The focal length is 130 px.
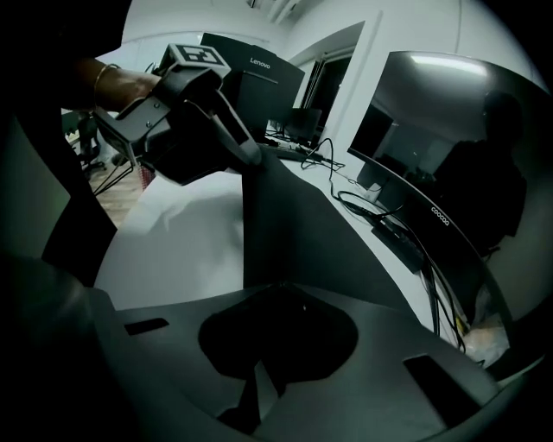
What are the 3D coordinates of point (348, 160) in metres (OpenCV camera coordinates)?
(0.332, -0.306, 0.587)

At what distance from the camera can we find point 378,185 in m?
0.359

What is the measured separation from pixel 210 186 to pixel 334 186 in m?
0.332

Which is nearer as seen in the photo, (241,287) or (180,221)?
(241,287)

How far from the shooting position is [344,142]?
601 millimetres

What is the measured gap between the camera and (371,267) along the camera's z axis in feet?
0.547

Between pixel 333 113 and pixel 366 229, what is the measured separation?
0.759m

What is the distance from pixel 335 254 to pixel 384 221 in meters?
0.156

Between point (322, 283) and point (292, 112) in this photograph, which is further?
point (292, 112)

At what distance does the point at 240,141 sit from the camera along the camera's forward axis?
0.128 m

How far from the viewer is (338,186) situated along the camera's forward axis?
0.378m

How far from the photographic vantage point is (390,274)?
0.553 ft

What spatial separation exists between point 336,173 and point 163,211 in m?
0.548

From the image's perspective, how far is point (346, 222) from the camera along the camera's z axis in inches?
9.35

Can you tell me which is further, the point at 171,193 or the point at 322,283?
the point at 171,193

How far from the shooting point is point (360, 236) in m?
0.219

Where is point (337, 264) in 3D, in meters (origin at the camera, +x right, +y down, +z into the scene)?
(0.069, 0.056, 0.155)

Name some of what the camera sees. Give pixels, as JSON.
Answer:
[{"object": "mat", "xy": [294, 224]}]
